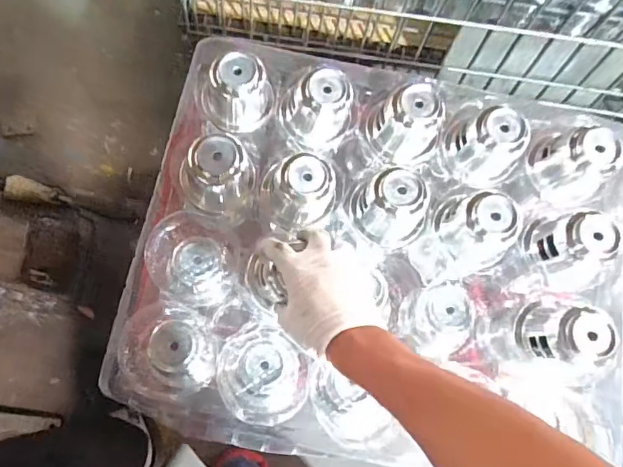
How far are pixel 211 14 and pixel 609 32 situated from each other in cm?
76.4

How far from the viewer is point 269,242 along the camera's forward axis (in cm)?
48.6

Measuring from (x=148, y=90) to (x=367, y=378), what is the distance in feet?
2.97

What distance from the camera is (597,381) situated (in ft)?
1.92

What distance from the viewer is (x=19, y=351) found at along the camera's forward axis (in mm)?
893

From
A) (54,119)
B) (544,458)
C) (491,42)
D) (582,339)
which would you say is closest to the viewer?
(544,458)

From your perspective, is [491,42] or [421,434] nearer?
[421,434]

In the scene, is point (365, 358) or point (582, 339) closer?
point (365, 358)

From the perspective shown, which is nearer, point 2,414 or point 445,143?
point 445,143

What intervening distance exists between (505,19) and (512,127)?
0.46 meters

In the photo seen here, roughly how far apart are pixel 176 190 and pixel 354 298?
0.26 metres

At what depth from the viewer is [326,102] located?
0.57 meters

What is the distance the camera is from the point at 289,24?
94.3 centimetres

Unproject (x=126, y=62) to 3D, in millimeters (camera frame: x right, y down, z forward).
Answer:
(-398, -368, 1002)

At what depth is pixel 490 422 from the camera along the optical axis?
13.14 inches

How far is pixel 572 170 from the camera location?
0.60 metres

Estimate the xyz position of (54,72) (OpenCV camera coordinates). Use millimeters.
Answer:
(-563, -352, 1003)

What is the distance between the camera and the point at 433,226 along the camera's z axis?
2.024 feet

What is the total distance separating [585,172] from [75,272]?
0.85 metres

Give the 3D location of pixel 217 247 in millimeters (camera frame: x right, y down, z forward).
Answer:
(-118, 18, 594)

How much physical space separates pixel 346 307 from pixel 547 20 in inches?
30.03

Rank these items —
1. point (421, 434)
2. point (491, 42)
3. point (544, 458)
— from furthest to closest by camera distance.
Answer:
point (491, 42) > point (421, 434) > point (544, 458)

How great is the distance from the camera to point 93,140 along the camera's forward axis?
3.366ft
